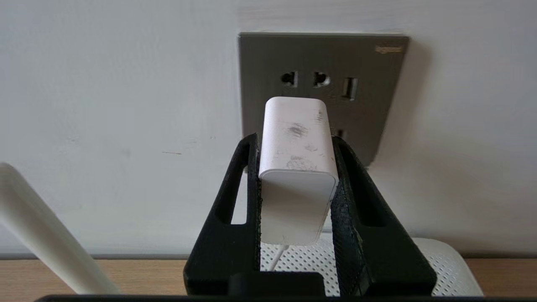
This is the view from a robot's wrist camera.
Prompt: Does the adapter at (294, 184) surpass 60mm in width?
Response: nope

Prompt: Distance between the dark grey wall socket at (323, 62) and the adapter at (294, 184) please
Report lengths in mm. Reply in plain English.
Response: About 73mm.

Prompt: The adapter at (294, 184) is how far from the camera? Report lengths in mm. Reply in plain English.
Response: 97mm, roughly.

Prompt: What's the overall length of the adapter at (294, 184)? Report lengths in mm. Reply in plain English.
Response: Estimated 67mm.

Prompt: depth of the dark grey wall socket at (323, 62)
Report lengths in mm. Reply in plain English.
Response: The dark grey wall socket at (323, 62) sits about 139mm away.

